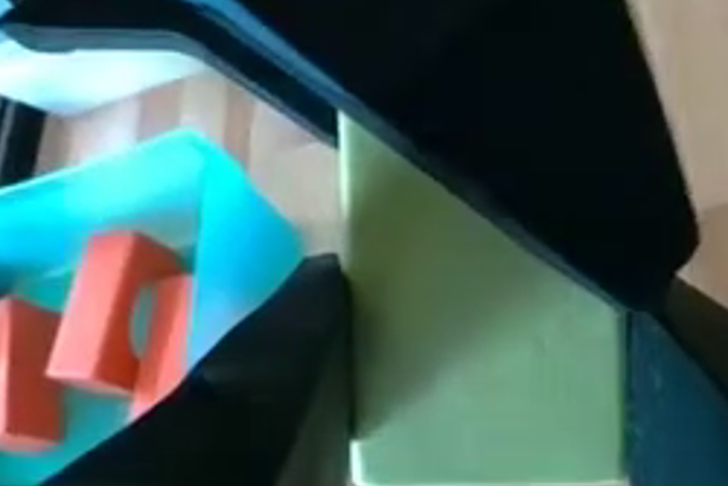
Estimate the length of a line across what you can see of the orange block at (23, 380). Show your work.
Real size: about 6.3 cm
Endpoints: (23, 301), (23, 452)
Size in the image = 452 - 301 = 151 px
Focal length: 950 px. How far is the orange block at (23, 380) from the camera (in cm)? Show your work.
Depth = focal length * real size / size in the image = 950 * 6.3 / 151 = 39.6 cm
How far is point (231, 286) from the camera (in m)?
0.32
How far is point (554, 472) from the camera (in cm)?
9.7
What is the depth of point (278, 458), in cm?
6.3
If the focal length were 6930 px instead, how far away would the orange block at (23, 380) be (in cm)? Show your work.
Depth = focal length * real size / size in the image = 6930 * 6.3 / 151 = 289.1 cm
